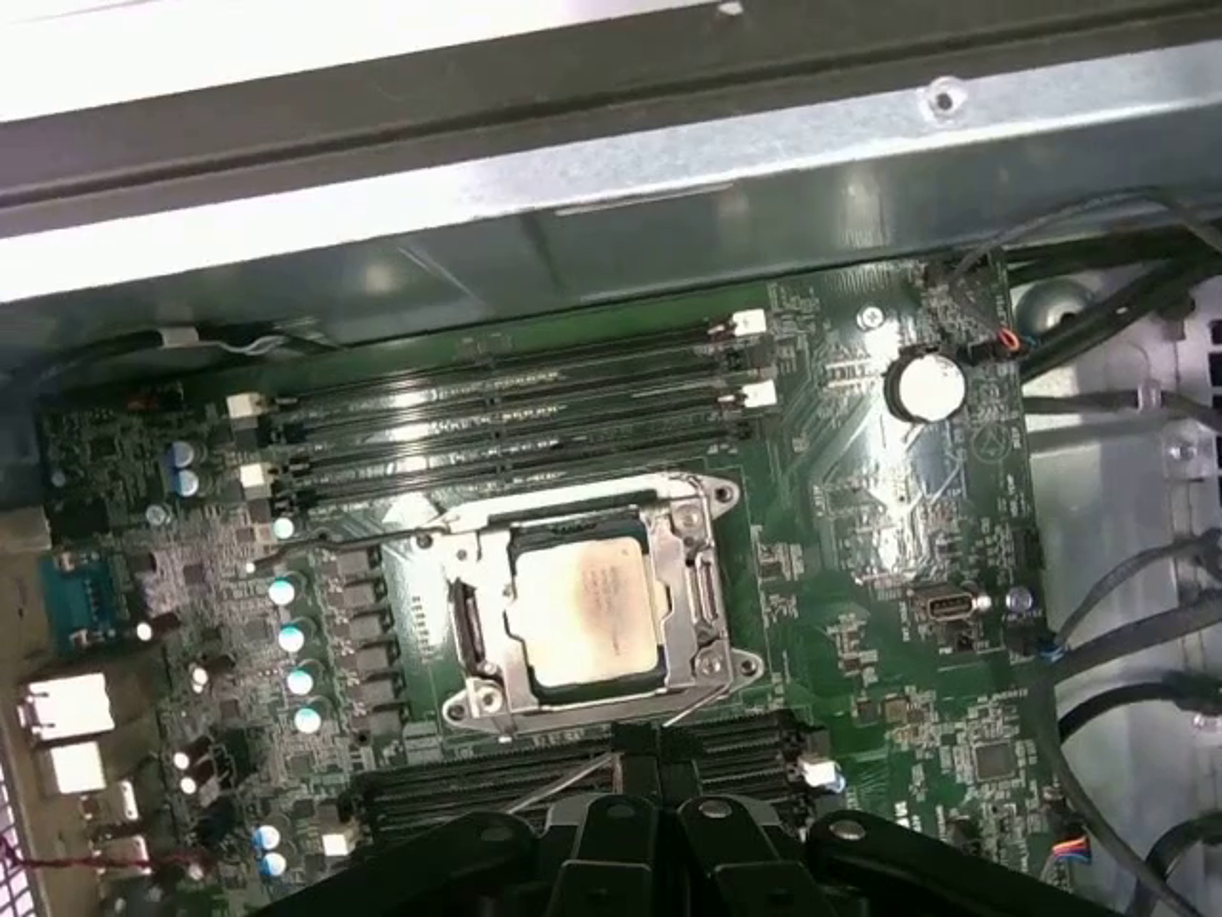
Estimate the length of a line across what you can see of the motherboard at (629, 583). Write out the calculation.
Real size ≈ 31.1 cm
Edge pixels: (50, 616), (1042, 561)
Size in the image = √((1042 - 50)² + (616 - 561)²) = 994 px
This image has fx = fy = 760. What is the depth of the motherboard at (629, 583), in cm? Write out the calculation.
Distance = focal length × real size / size in the image = 760 × 31.1 / 994 = 23.8 cm
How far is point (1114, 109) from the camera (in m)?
0.084
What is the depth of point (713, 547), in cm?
23.6
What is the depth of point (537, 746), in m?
0.246
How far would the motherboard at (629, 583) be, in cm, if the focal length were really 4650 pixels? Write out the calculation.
Distance = focal length × real size / size in the image = 4650 × 31.1 / 994 = 145.5 cm
